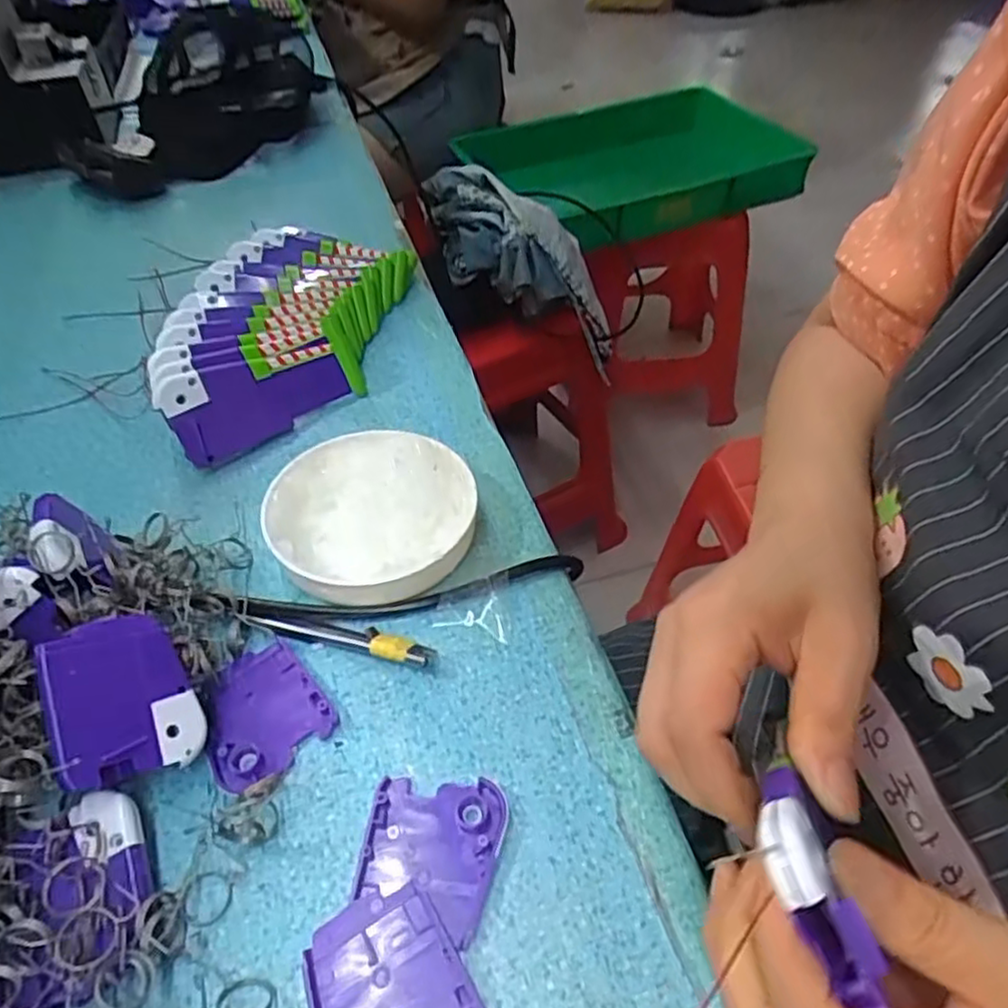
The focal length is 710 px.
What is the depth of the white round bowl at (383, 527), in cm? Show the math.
Endpoints: (260, 517), (477, 517)
Real span: about 11.3 cm
Span in pixels = 477 - 260 = 217 px
Distance = focal length * real span / span in pixels = 710 * 11.3 / 217 = 37.0 cm
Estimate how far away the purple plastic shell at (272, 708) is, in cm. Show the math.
Endpoints: (213, 774), (322, 688)
Real span: about 6.1 cm
Span in pixels = sqrt((322 - 213)^2 + (774 - 688)^2) = 139 px
Distance = focal length * real span / span in pixels = 710 * 6.1 / 139 = 31.2 cm
